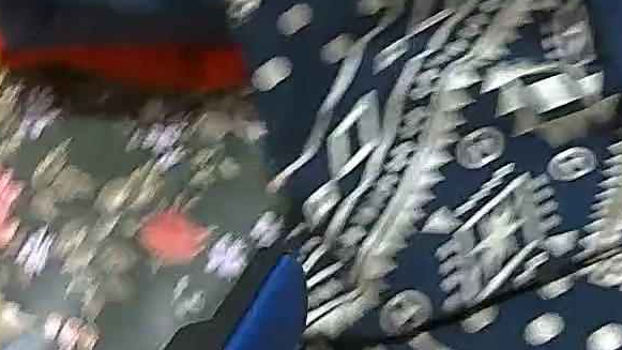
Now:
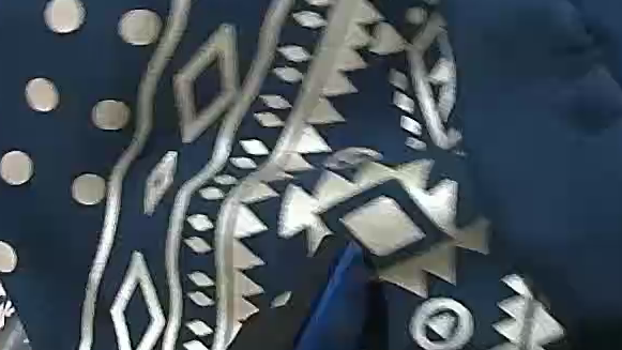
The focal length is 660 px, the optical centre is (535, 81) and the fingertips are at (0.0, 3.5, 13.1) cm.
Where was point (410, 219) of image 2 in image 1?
[570, 91]
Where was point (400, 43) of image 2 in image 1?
[558, 4]
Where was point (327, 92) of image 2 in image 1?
[512, 22]
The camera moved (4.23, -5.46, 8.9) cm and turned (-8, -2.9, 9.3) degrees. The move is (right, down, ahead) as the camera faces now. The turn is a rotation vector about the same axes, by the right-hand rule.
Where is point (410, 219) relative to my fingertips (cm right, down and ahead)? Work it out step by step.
Same point in image 1: (570, 91)
Lens distortion: small
Corrected for the turn = (570, 91) rotated by (8, 2.9, -9.3) degrees = (598, -10)
Parallax in y = -10 - 219 = -229 px
Pixels from centre = -10 - 81 = -91 px
Depth = (focal length * move down - pixels from centre * move ahead) / parallax = (660 * (-5.46) - (-91) * 8.9) / (-229) = (-3603.6 - (-809.9)) / (-229) = -2793.7 / (-229) = 12.2 cm
Right of the camera = (x - centre x) * depth / focal length = (410 - 535) * 12.2 / 660 = -2.3 cm
Down from the camera = (y - centre y) * depth / focal length = (219 - 81) * 12.2 / 660 = 2.6 cm
From the fingertips = (right, down, depth) - fingertips = (-2.3, 2.6, 12.2) - (0.0, 3.5, 13.1) = (-2.3, -0.9, -0.9) cm
Between the fingers? maybe
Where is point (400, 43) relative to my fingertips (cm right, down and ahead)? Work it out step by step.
Same point in image 1: (558, 4)
Lens distortion: small
Corrected for the turn = (558, 4) rotated by (8, 2.9, -9.3) degrees = (572, -97)
Parallax in x = 572 - 400 = 172 px
Pixels from centre = 572 - 535 = 37 px
Depth = (focal length * move right - pixels from centre * move ahead) / parallax = (660 * 4.23 - 37 * 8.9) / 172 = (2791.8 - 329.3) / 172 = 2462.5 / 172 = 14.3 cm
Right of the camera = (x - centre x) * depth / focal length = (400 - 535) * 14.3 / 660 = -2.9 cm
Down from the camera = (y - centre y) * depth / focal length = (43 - 81) * 14.3 / 660 = -0.8 cm
From the fingertips = (right, down, depth) - fingertips = (-2.9, -0.8, 14.3) - (0.0, 3.5, 13.1) = (-2.9, -4.3, 1.2) cm
Between the fingers? no
